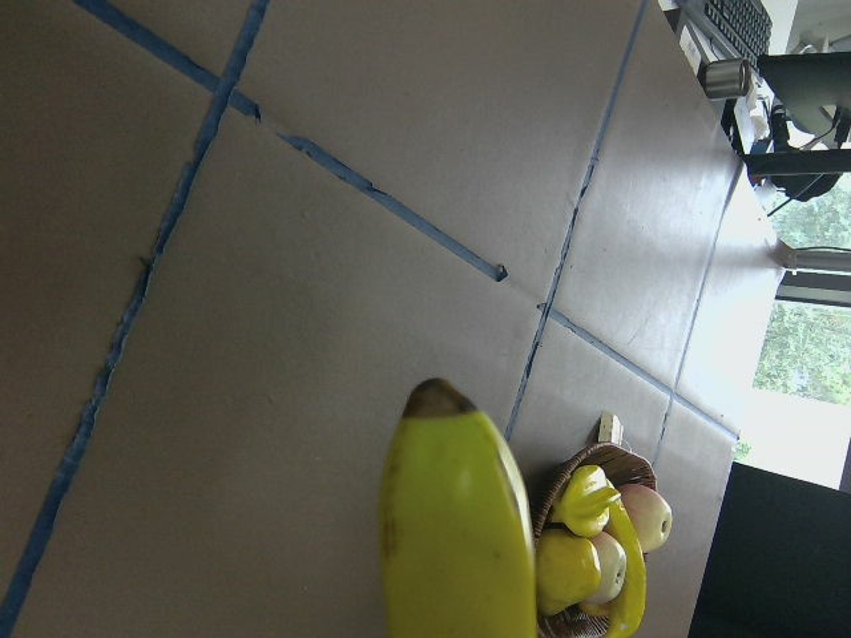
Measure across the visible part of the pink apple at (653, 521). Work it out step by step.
Physical size ≈ 7.7 cm
Endpoints: (638, 484), (663, 544)
Size in the image = √((663 − 638)² + (544 − 484)²) = 65 px
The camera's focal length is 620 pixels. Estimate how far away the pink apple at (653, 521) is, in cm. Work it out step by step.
Depth = focal length × physical size / size in the image = 620 × 7.7 / 65 = 73.4 cm
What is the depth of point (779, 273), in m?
1.272
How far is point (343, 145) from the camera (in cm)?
42.4
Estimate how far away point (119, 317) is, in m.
0.333
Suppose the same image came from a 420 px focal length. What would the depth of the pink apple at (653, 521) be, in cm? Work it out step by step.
Depth = focal length × physical size / size in the image = 420 × 7.7 / 65 = 49.8 cm
